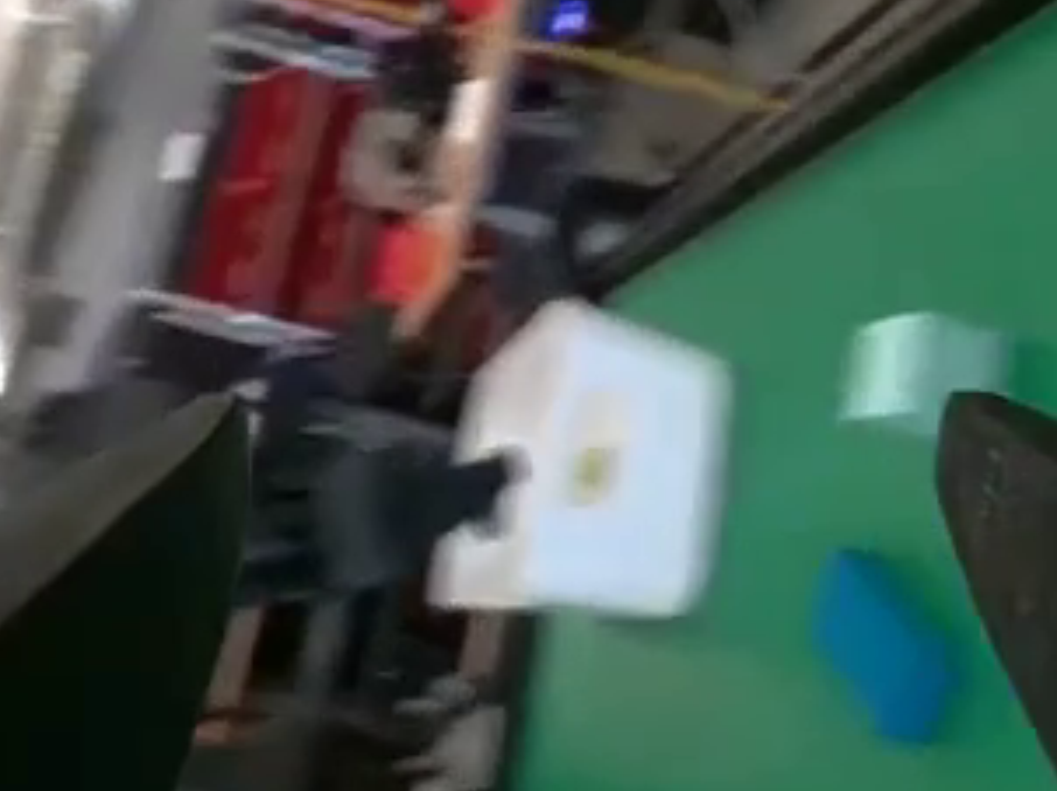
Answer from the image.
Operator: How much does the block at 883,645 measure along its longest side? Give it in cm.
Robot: Best guess, 5.7 centimeters.
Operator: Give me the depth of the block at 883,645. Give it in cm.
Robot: Its depth is about 32.6 centimeters.
